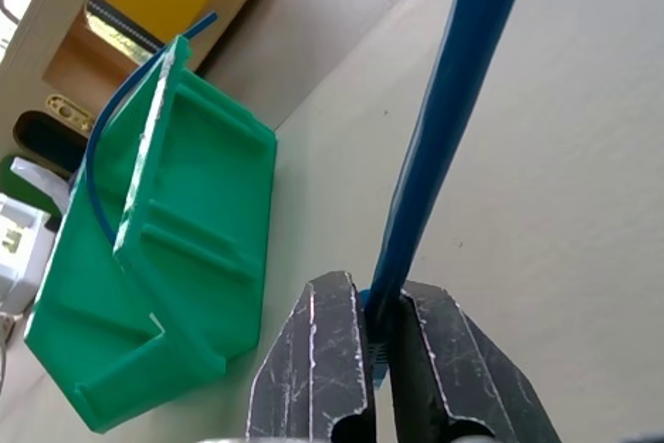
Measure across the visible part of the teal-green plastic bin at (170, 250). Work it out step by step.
Physical size ≈ 18.7 cm
Opposite edges: (110, 428), (224, 95)
Apparent size = √((224 − 110)² + (428 − 95)²) = 352 px
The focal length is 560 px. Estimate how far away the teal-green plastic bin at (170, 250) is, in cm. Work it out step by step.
Distance from the camera = focal length × physical size ÷ apparent size = 560 × 18.7 ÷ 352 = 29.8 cm
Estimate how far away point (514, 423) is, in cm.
6.4
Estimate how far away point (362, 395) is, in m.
0.064
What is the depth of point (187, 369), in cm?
24.4
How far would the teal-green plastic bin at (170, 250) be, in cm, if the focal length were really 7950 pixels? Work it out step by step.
Distance from the camera = focal length × physical size ÷ apparent size = 7950 × 18.7 ÷ 352 = 422.3 cm
